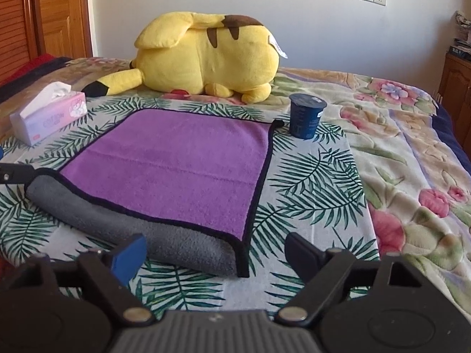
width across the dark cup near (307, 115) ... 55 millimetres
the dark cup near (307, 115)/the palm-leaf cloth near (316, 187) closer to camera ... the palm-leaf cloth
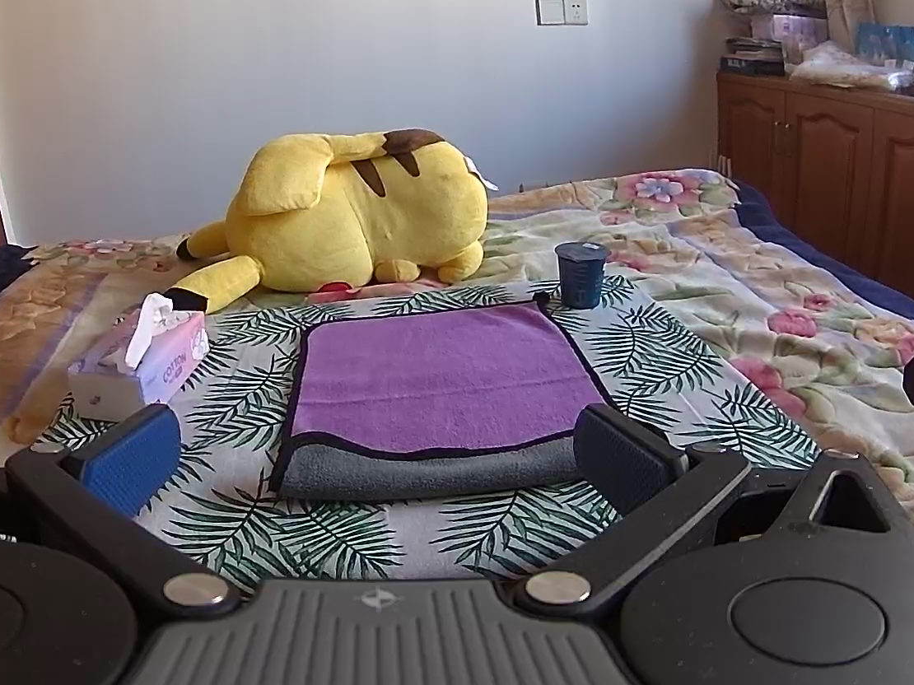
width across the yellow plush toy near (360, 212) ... 212 millimetres
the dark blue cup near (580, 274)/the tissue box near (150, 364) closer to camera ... the tissue box
